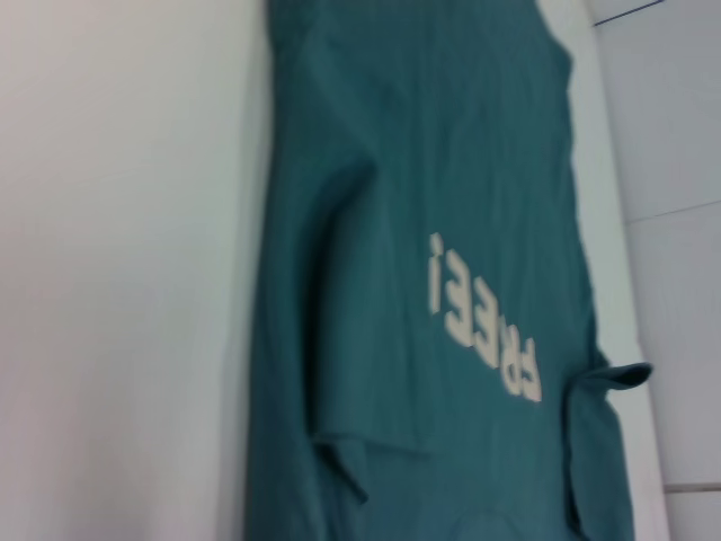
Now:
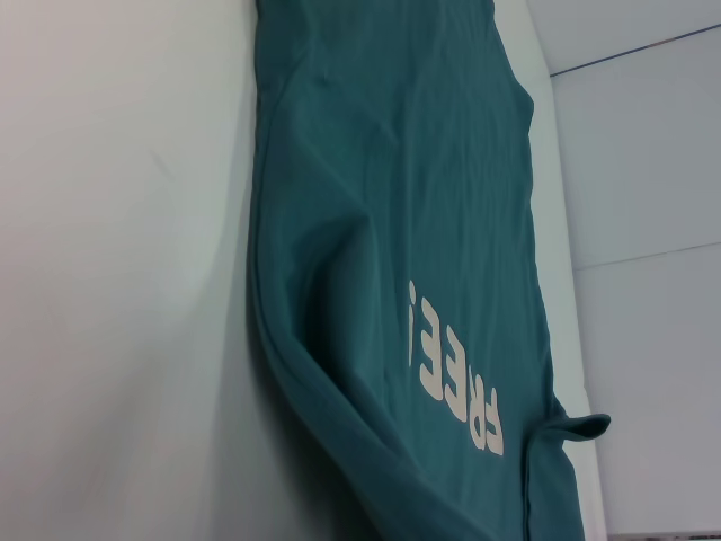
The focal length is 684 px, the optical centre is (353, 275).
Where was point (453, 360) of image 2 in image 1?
[484, 309]
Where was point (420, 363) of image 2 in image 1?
[447, 311]
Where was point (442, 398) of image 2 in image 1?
[471, 345]
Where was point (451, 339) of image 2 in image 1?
[481, 290]
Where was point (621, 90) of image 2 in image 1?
[669, 38]
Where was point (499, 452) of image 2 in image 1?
[536, 399]
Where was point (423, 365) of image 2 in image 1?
[449, 313]
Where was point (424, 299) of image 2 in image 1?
[450, 251]
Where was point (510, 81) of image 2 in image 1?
[547, 37]
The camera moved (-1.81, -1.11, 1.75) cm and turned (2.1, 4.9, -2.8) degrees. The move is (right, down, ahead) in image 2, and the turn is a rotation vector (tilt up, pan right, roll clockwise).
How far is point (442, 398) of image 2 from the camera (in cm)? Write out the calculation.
Same point in image 1: (471, 345)
Lens distortion: small
Corrected for the turn = (471, 345) rotated by (-2.1, -4.9, 2.8) degrees = (408, 374)
Shift in x = 408 − 442 = -34 px
Pixels from centre = 408 − 353 = 55 px
Depth = (focal length × move right − pixels from centre × move ahead) / shift = (684 × (-1.81) − 55 × 1.75) / (-34) = (-1238.04 − 96.25) / (-34) = -1334.29 / (-34) = 39.2 cm
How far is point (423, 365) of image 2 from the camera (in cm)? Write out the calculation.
Same point in image 1: (449, 313)
Lens distortion: small
Corrected for the turn = (449, 313) rotated by (-2.1, -4.9, 2.8) degrees = (388, 341)
Shift in x = 388 − 423 = -35 px
Pixels from centre = 388 − 353 = 35 px
Depth = (focal length × move right − pixels from centre × move ahead) / shift = (684 × (-1.81) − 35 × 1.75) / (-35) = (-1238.04 − 61.25) / (-35) = -1299.29 / (-35) = 37.1 cm
